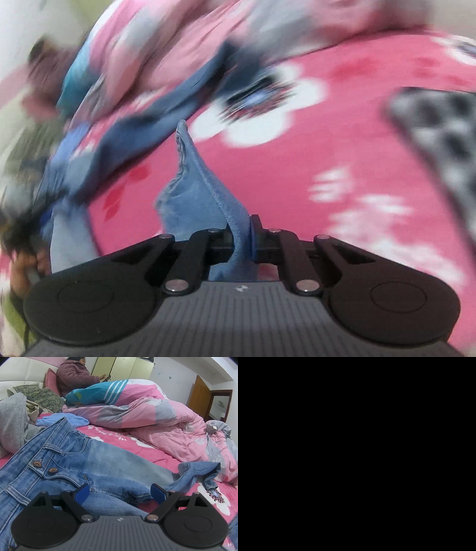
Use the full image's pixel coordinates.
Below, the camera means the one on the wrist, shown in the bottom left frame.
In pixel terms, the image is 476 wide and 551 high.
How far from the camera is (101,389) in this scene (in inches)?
19.88

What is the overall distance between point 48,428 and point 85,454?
11.8 cm

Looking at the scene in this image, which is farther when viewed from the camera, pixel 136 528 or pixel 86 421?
pixel 86 421

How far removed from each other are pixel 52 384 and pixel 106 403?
60.5 cm

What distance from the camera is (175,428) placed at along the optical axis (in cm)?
59.2

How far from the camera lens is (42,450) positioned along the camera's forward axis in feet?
0.61

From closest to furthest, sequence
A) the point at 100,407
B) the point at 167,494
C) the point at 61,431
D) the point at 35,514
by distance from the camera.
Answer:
the point at 35,514 < the point at 167,494 < the point at 61,431 < the point at 100,407

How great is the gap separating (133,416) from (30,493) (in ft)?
1.68

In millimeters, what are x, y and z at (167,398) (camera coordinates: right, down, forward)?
(351, -442, 672)

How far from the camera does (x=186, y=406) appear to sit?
0.63 m

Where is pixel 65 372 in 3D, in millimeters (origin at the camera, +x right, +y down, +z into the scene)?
(-454, -728, 637)

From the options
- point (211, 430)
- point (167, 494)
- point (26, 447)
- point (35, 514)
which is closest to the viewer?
point (35, 514)

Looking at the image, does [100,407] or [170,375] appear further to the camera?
[170,375]

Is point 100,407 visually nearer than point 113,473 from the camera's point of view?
No

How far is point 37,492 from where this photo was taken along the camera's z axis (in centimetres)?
12.1

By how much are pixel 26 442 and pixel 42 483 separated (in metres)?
0.13

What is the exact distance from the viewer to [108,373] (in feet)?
4.98

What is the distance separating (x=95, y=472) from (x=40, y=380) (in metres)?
0.99

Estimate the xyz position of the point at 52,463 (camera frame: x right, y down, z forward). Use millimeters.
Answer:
(-129, 7, 188)

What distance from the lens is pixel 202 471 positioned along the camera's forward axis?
346 mm

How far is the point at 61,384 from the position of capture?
70.3cm

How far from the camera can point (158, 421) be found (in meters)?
0.53

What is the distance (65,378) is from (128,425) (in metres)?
0.69
